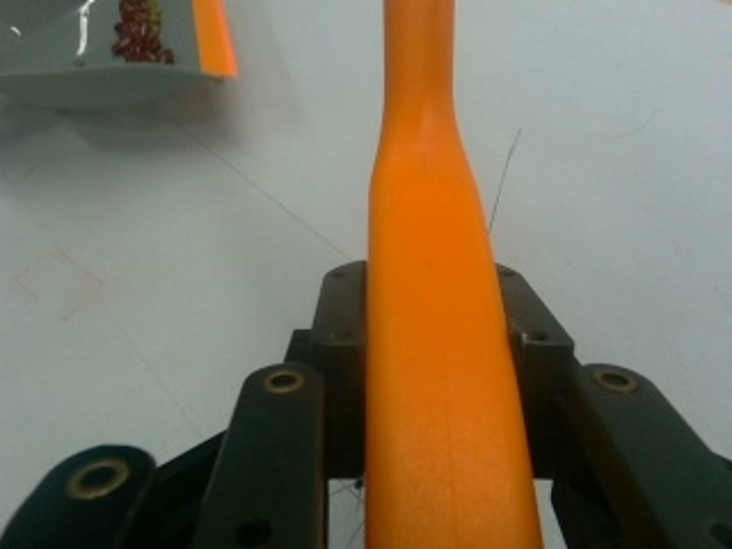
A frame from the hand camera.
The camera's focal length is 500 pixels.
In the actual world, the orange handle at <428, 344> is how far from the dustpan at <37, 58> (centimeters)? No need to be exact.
about 34 cm
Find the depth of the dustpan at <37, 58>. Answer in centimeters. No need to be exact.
about 31 cm
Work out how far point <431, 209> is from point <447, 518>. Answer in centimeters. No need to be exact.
about 5 cm
